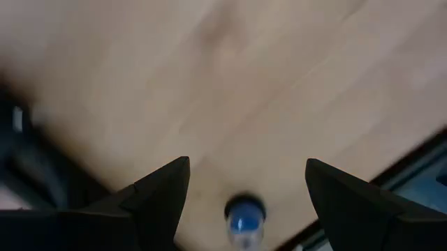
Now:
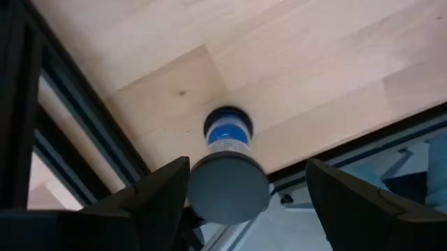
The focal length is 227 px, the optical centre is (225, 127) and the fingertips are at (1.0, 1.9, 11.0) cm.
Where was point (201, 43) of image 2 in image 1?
[202, 156]
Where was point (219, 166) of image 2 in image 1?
out of view
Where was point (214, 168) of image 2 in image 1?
out of view
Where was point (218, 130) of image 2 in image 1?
[236, 222]
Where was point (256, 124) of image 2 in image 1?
[267, 201]
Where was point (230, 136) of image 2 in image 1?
[245, 226]
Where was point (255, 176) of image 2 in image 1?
out of view
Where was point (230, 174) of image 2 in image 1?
out of view
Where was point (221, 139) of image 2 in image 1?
[238, 232]
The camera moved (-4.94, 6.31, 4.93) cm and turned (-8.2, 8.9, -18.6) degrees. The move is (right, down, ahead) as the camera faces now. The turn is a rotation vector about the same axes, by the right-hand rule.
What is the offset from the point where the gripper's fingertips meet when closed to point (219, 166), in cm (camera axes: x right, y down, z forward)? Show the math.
Match in image 1: out of view, so can't triangulate
Estimated depth ~ 12.1 cm
Right of the camera = (x - centre x) * depth / focal length = (219 - 225) * 12.1 / 227 = -0.3 cm
Down from the camera = (y - centre y) * depth / focal length = (166 - 127) * 12.1 / 227 = 2.1 cm
From the fingertips = (right, down, depth) - fingertips = (-0.3, 2.1, 12.1) - (1.0, 1.9, 11.0) = (-1.3, 0.2, 1.1) cm
Would closing now pinch that exact spot? maybe
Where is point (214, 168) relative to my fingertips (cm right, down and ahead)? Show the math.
Match in image 1: out of view, so can't triangulate
Estimated depth ~ 12.1 cm
Right of the camera = (x - centre x) * depth / focal length = (214 - 225) * 12.1 / 227 = -0.6 cm
Down from the camera = (y - centre y) * depth / focal length = (168 - 127) * 12.1 / 227 = 2.2 cm
From the fingertips = (right, down, depth) - fingertips = (-0.6, 2.2, 12.1) - (1.0, 1.9, 11.0) = (-1.6, 0.3, 1.1) cm
Would closing now pinch that exact spot? maybe
